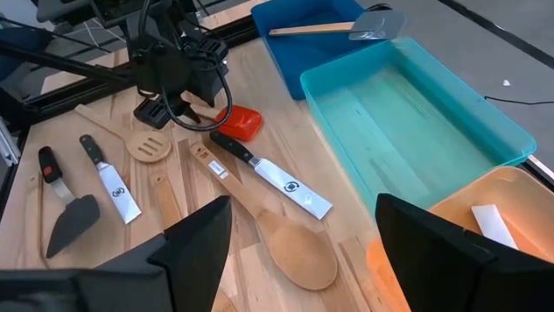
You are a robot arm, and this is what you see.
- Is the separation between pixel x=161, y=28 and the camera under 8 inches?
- nope
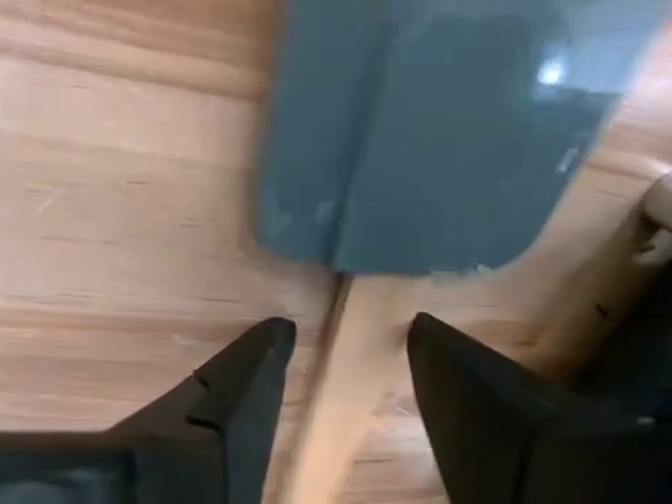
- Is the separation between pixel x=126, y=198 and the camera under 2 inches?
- nope
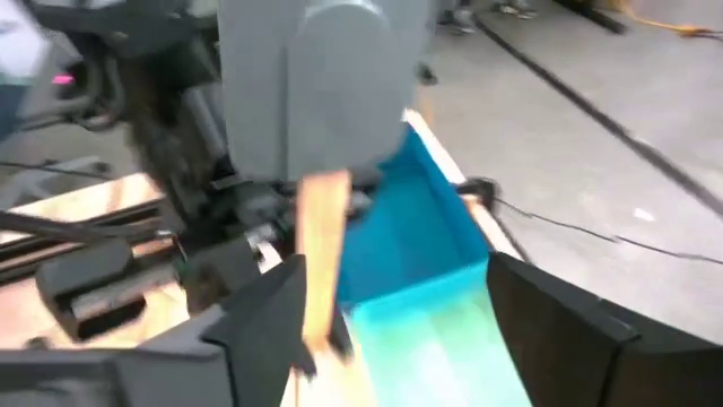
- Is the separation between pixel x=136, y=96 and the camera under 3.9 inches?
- nope
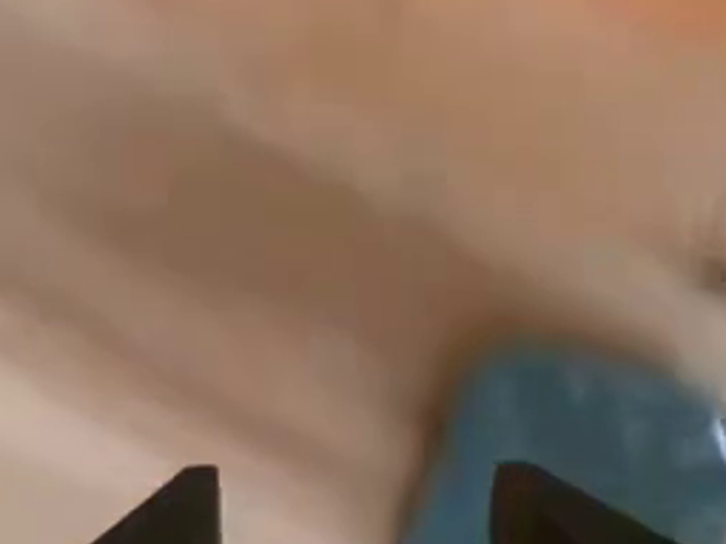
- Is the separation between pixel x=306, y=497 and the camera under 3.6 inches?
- nope
